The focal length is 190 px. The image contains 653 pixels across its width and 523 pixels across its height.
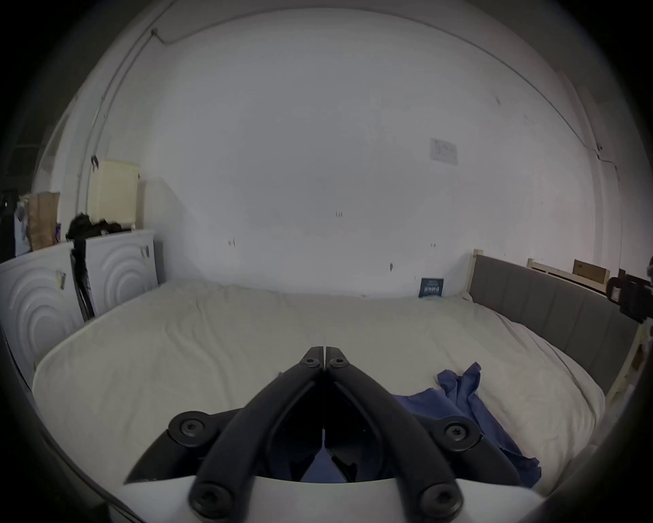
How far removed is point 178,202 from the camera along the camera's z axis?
104.1 cm

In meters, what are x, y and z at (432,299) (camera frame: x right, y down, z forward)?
(0.646, 0.224, 1.064)

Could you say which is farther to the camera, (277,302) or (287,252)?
(287,252)

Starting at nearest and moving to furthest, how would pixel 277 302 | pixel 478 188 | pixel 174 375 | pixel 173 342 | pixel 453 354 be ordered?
pixel 174 375 < pixel 173 342 < pixel 453 354 < pixel 277 302 < pixel 478 188

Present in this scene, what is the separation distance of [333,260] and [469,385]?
0.898 metres

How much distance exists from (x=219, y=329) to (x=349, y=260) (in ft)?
2.506

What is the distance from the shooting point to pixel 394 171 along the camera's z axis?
1011mm

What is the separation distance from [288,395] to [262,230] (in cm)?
110.3

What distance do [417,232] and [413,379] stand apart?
87.3 cm

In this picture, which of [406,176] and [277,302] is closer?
[277,302]

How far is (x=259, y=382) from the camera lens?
401mm

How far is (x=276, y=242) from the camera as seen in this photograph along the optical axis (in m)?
1.090

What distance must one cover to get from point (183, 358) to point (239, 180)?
0.984 meters

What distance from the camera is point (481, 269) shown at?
94.6 centimetres

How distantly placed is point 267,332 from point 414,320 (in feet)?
2.030

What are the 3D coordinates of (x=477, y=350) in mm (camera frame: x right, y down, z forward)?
(544, 318, 513)

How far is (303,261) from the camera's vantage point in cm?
111.0

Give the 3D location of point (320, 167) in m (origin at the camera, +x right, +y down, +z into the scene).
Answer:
(-0.037, -0.540, 1.011)

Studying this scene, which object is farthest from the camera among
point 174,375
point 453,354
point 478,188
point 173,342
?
point 478,188

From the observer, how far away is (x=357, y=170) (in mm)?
1014

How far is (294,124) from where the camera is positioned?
956mm

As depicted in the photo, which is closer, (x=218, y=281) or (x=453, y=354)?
(x=453, y=354)

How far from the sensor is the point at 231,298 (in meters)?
0.878
